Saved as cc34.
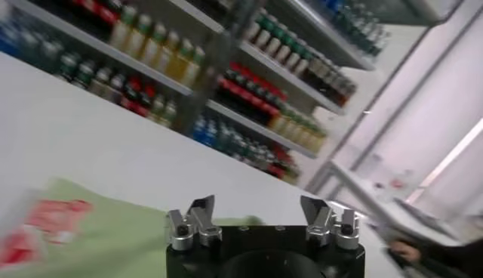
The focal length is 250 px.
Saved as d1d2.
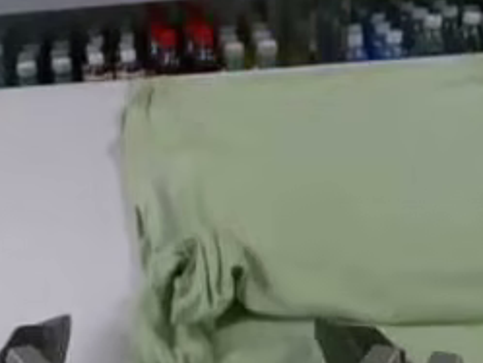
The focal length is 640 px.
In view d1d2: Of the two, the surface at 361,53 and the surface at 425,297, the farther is the surface at 361,53.
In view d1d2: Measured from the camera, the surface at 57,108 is 0.453 meters away.
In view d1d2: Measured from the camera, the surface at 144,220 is 0.314 meters away.
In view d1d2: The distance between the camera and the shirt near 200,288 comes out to 0.248 meters.
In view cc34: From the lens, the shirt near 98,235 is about 0.240 meters away.
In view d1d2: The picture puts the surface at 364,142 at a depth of 0.401 meters.
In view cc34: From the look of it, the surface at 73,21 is 1.094 meters from the camera.
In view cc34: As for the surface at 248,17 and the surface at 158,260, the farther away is the surface at 248,17.
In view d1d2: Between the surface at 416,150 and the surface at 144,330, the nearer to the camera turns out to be the surface at 144,330.
